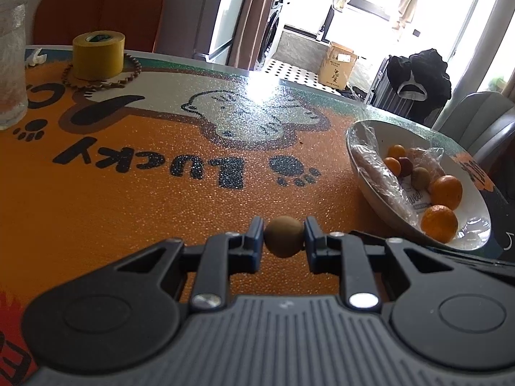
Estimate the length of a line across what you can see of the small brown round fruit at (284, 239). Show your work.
Physical size ≈ 2.1 cm
Edges: (284, 215), (284, 258)
Size in the image = 258 - 215 = 43 px
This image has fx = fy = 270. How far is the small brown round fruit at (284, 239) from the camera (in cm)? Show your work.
Distance = focal length × physical size / size in the image = 270 × 2.1 / 43 = 13.2 cm
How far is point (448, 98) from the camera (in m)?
1.337
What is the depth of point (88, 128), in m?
0.211
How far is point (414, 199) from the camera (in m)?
0.279
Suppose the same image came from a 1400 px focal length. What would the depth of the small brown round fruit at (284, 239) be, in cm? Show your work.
Distance = focal length × physical size / size in the image = 1400 × 2.1 / 43 = 68.4 cm
